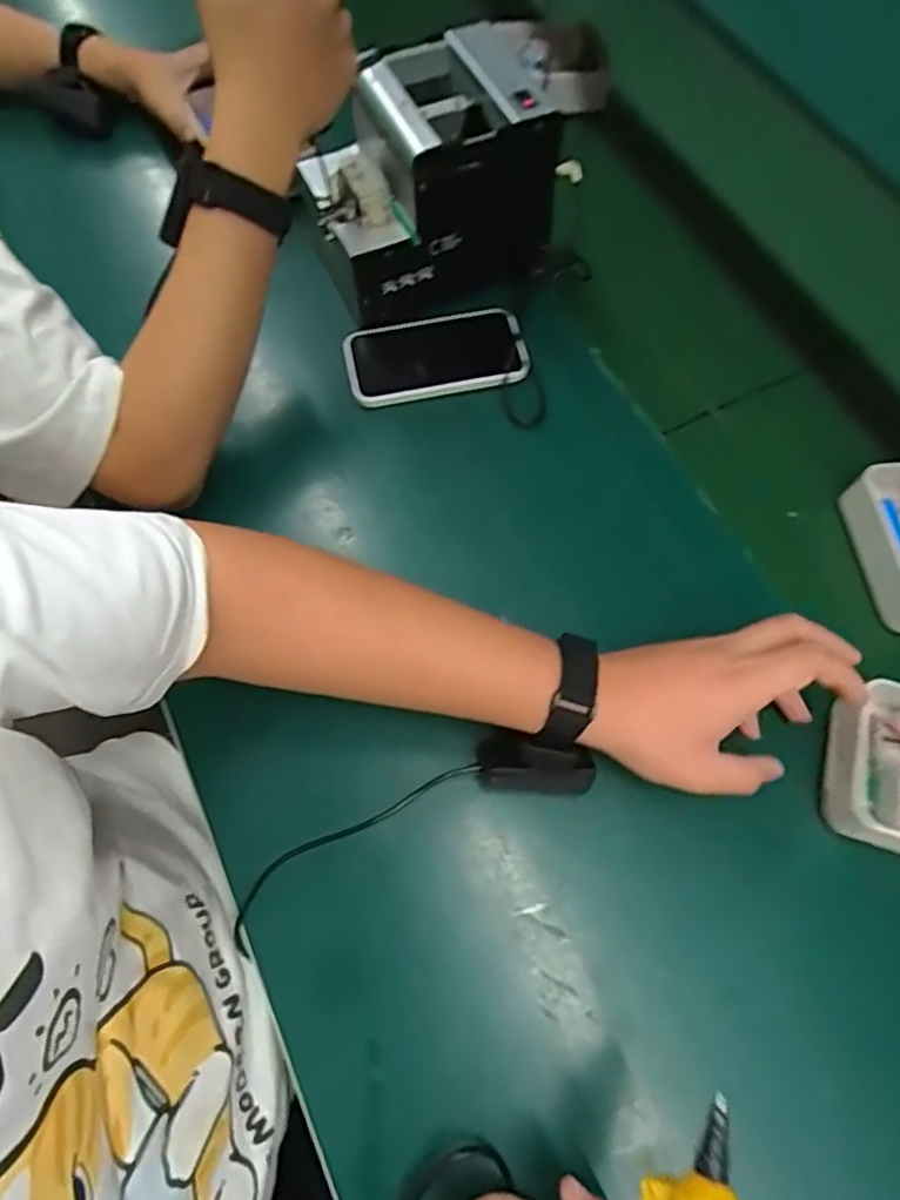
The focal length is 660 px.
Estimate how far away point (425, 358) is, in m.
0.562
